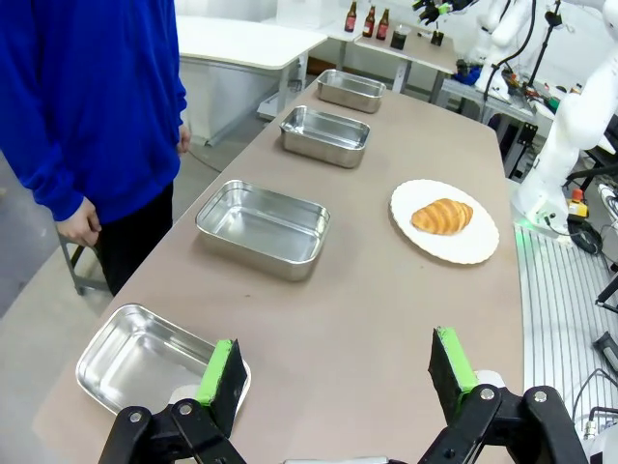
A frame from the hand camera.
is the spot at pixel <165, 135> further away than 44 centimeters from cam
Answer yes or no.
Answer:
yes
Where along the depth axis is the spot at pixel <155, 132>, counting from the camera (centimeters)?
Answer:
68.4 centimeters or so.
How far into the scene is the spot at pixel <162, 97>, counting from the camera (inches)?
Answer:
It's roughly 26.1 inches from the lens.
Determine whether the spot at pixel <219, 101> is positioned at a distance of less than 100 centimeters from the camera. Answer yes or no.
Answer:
no
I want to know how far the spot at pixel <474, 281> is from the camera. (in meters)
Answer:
Depth: 0.548 meters.
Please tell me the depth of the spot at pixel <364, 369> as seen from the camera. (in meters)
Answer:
The camera is 0.423 meters from the spot at pixel <364, 369>.
